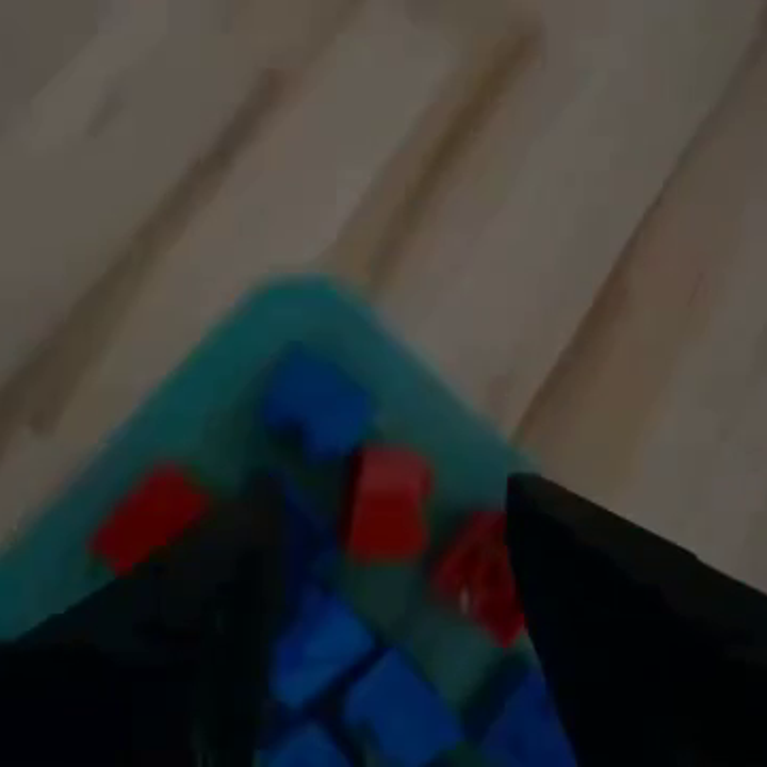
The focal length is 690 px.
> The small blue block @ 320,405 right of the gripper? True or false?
false
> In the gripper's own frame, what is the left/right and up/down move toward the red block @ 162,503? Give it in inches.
left by 2.4 inches / down by 1.7 inches
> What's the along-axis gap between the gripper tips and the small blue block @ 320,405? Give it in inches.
3.7 inches
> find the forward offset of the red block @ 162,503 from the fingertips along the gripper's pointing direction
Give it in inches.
3.0 inches
